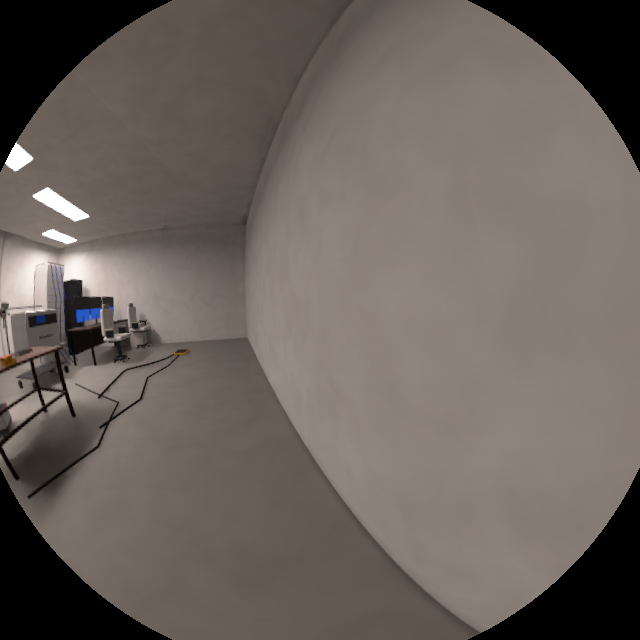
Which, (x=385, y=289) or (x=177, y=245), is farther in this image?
(x=177, y=245)

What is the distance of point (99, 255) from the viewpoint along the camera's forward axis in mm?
3659

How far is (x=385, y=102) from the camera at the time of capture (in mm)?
410

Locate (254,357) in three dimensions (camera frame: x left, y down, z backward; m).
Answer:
(1.232, 0.706, -3.826)

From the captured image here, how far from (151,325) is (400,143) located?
658.9cm

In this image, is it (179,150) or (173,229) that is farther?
(173,229)

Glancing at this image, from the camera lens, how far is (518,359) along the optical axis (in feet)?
0.807

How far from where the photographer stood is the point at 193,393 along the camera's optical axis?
2151 millimetres

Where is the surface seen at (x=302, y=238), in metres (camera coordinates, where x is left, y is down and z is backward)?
(0.102, -0.475, -1.175)

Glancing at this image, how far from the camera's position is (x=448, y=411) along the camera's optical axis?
38.5cm

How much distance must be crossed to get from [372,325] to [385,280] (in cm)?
14.8

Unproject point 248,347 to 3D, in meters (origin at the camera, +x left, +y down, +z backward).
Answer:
(1.631, 0.627, -4.633)

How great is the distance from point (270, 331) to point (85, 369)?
4.034 meters

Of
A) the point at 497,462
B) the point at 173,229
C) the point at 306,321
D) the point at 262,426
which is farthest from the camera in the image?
the point at 173,229

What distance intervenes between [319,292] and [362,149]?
65.6 centimetres

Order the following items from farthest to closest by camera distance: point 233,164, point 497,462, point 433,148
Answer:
point 233,164
point 433,148
point 497,462

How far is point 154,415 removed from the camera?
1524 mm

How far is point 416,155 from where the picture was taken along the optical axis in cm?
38.7

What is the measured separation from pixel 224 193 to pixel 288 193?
3.100 m

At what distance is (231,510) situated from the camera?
2.425ft

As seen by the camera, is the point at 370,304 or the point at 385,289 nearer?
the point at 385,289

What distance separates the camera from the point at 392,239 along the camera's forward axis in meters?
0.527

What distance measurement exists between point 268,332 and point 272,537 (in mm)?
2027
